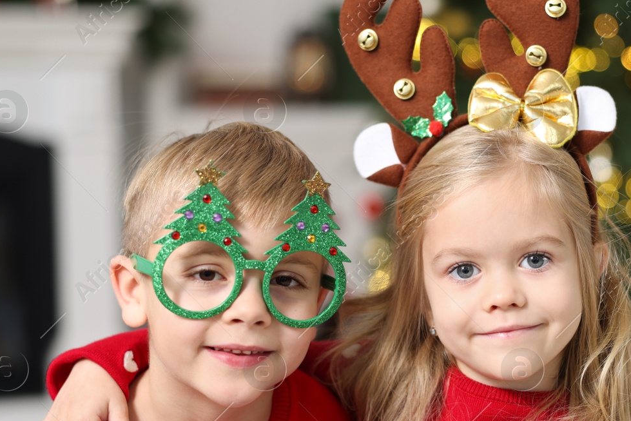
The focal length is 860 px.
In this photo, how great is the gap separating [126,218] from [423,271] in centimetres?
35

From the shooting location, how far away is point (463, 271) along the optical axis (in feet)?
3.14

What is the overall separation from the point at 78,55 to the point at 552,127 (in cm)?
209

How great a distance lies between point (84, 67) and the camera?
2.79m

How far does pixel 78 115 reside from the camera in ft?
9.24

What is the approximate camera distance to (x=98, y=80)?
2.81 metres

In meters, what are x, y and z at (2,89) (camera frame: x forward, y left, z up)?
(2.80, 0.97, 0.37)

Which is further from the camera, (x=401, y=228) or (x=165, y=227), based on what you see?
(x=401, y=228)

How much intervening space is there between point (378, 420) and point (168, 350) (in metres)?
0.31

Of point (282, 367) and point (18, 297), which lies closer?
point (282, 367)

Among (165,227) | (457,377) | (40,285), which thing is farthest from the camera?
(40,285)

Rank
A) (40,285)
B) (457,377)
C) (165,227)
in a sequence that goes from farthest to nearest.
(40,285) > (457,377) > (165,227)

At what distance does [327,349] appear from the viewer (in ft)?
3.90

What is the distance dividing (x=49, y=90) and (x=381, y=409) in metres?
2.08

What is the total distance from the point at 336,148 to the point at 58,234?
97 centimetres

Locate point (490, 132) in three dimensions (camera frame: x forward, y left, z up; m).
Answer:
(1.00, -0.20, 0.09)

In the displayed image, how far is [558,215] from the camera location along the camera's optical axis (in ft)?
3.10

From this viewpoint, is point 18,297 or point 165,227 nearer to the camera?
point 165,227

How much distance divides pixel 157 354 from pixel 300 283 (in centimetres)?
18

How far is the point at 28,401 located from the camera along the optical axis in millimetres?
2910

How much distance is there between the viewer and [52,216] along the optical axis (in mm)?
2914

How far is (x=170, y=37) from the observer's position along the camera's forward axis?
9.66 ft

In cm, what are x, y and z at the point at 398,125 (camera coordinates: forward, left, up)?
(119, -12, 12)
